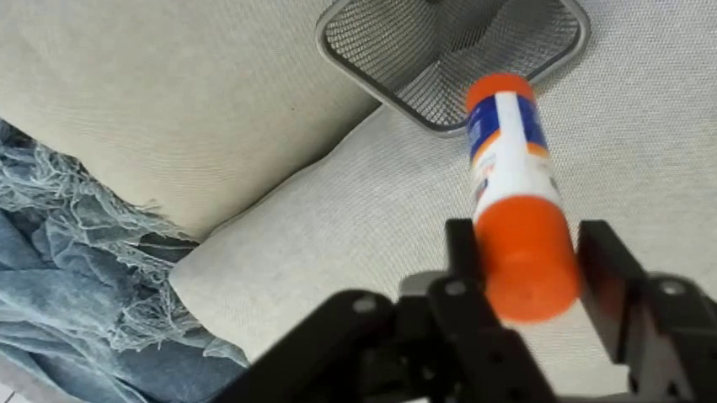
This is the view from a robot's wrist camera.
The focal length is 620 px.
depth reading for point column 560, row 21: 27.9 cm
the glue stick at column 514, row 166 z distance from camera: 18.4 cm
real distance the glue stick at column 514, row 166 to point column 560, row 21: 12.9 cm
